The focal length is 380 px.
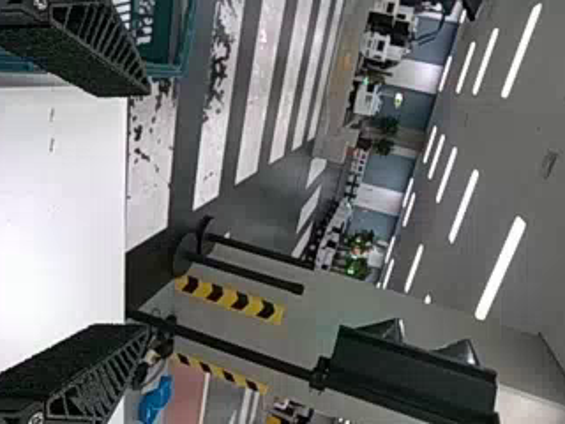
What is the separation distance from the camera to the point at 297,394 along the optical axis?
8.807 feet

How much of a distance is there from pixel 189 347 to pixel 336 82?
208.22 inches

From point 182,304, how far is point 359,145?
12.400 meters

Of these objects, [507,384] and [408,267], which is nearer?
[507,384]

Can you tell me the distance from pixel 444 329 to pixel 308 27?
3.360 metres

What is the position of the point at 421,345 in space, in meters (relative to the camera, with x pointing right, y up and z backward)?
(0.922, -0.888, -2.512)

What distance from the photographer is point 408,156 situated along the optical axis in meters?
14.096

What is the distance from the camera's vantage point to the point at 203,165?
105.17 inches

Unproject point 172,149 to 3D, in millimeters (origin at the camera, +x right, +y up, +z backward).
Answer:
(-630, 359, -2210)

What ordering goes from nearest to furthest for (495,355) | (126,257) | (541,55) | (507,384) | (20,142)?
(20,142), (126,257), (507,384), (495,355), (541,55)

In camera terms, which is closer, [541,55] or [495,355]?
[495,355]

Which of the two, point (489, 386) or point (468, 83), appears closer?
point (489, 386)

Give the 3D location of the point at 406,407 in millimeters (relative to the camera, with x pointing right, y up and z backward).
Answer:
(536, -843, -1627)

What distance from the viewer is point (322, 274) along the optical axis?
3.189 meters

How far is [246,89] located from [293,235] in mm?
4332

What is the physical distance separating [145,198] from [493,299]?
3.603 m

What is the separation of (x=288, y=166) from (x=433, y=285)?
340.0cm

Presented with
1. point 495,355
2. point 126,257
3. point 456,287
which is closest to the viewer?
point 126,257

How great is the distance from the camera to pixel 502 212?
14.396 ft

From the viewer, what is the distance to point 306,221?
799.7 centimetres

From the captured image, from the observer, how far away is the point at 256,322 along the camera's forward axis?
2.653 meters

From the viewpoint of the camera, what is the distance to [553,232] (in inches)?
122.57

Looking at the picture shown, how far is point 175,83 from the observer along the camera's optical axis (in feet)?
6.732
